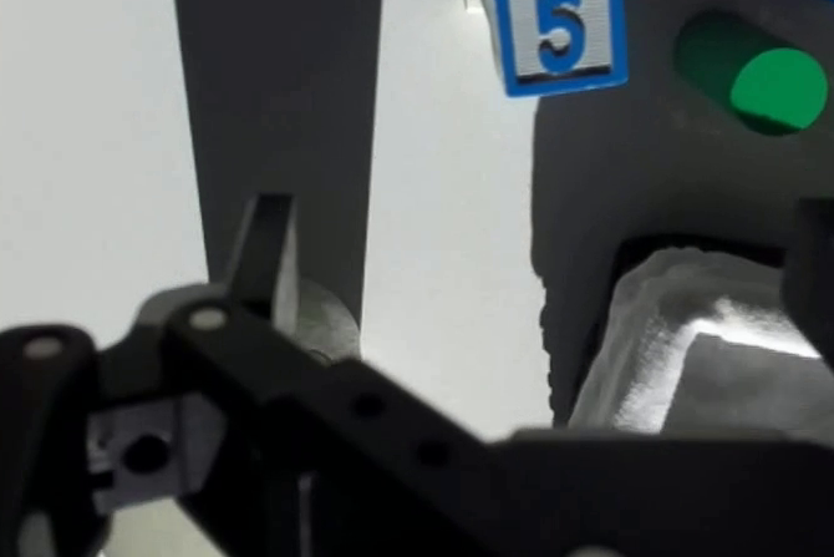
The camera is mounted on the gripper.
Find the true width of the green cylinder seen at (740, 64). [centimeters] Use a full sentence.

The estimated width of the green cylinder seen at (740, 64) is 2.7cm.

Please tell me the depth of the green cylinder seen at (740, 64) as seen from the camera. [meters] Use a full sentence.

From where the picture was taken, the green cylinder seen at (740, 64) is about 0.277m away.

